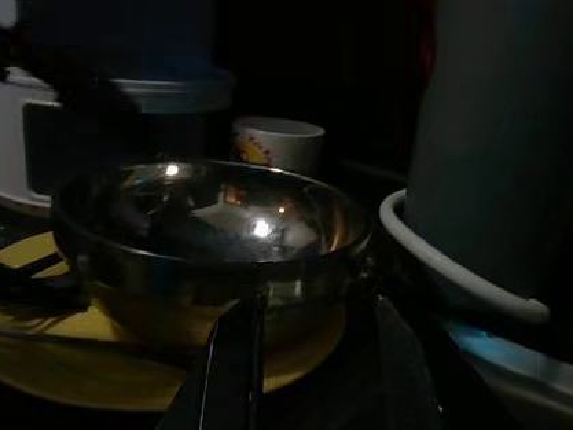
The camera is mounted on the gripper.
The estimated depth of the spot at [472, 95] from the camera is 0.34 meters.
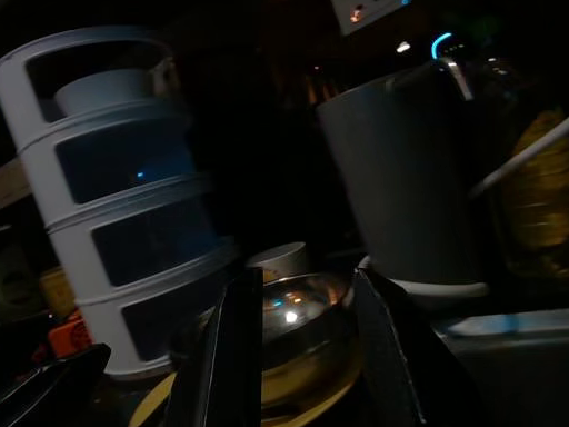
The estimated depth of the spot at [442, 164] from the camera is 0.44 meters.
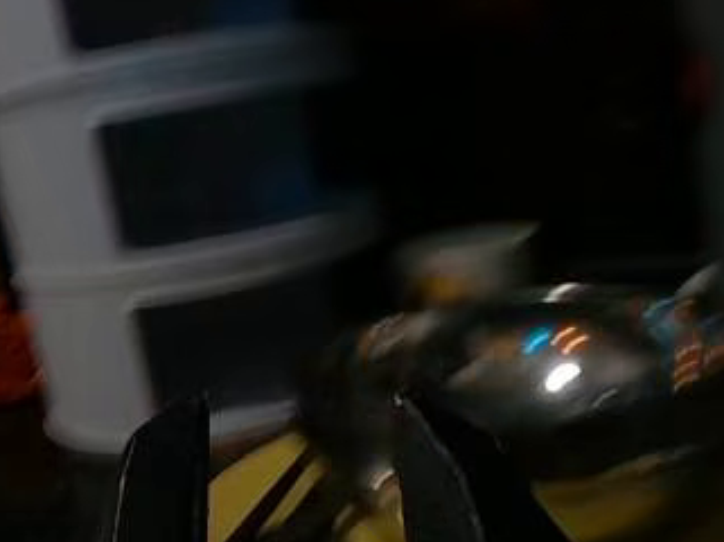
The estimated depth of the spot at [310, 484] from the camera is 0.39 meters.
